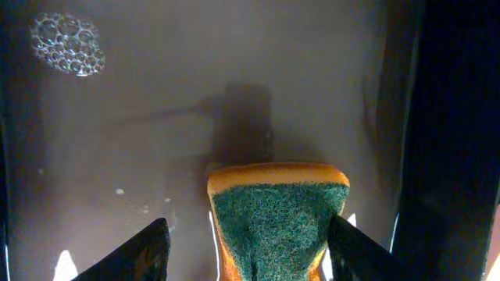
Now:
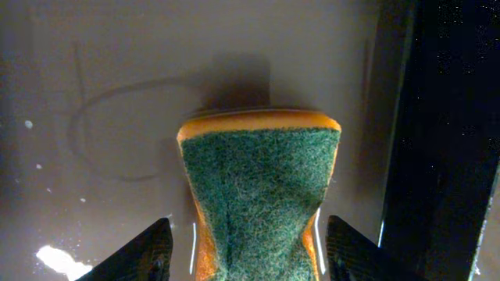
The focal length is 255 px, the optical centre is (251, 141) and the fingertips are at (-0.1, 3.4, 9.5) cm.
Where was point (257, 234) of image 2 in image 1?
[276, 277]
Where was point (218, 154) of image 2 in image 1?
[244, 205]
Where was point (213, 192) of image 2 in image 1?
[240, 238]
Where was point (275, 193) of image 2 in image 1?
[293, 241]
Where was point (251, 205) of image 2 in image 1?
[272, 250]
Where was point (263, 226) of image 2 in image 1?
[282, 271]
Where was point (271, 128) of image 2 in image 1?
[290, 183]
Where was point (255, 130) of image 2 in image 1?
[276, 185]
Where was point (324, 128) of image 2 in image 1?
[336, 184]
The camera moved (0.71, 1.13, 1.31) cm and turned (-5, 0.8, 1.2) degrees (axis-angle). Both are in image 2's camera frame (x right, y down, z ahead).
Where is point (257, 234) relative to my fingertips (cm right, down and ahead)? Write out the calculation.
Same point in image 1: (276, 277)
Lens distortion: small
Without the rotation = (276, 277) rotated by (5, -0.8, -1.2) degrees = (274, 249)
Parallax in x = 274 - 257 = 17 px
Pixels from centre = 274 - 251 = 23 px
Depth = (focal length · move right - pixels from centre · move ahead) / parallax = (255 · 0.71 - 23 · 1.31) / 17 = (181.05 - 30.13) / 17 = 150.92 / 17 = 8.9 cm
Right of the camera = (x - centre x) · depth / focal length = (257 - 251) · 8.9 / 255 = 0.2 cm
Down from the camera = (y - centre y) · depth / focal length = (234 - 141) · 8.9 / 255 = 3.2 cm
Offset = (right, down, depth) - fingertips = (0.2, 3.2, 8.9) - (-0.1, 3.4, 9.5) = (0.3, -0.2, -0.6) cm
Is that point where the fingertips would close? yes
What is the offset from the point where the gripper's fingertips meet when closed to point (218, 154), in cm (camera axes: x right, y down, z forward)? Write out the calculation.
Same point in image 1: (244, 205)
Lens distortion: small
Without the rotation = (244, 205) rotated by (5, -0.8, -1.2) degrees = (242, 182)
Parallax in y = 182 - 154 = 28 px
Pixels from centre = 182 - 141 = 41 px
Depth = (focal length · move down - pixels from centre · move ahead) / parallax = (255 · 1.13 - 41 · 1.31) / 28 = (288.15 - 53.71) / 28 = 234.44 / 28 = 8.4 cm
Right of the camera = (x - centre x) · depth / focal length = (218 - 251) · 8.4 / 255 = -1.1 cm
Down from the camera = (y - centre y) · depth / focal length = (154 - 141) · 8.4 / 255 = 0.4 cm
Offset = (right, down, depth) - fingertips = (-1.1, 0.4, 8.4) - (-0.1, 3.4, 9.5) = (-1.0, -3.0, -1.1) cm
Is that point where the fingertips would close? no
